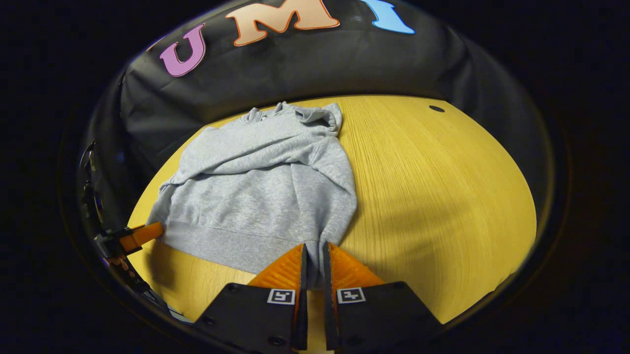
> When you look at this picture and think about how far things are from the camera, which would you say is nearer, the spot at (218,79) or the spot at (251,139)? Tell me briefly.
The spot at (251,139), I think.
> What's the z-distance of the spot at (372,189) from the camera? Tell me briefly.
7.3 inches.
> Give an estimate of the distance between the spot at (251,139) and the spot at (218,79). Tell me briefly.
Looks like 17.0 inches.
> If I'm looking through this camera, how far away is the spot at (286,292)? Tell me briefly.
Roughly 2.5 inches.
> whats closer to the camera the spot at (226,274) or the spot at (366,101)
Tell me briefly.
The spot at (226,274), by the look of it.
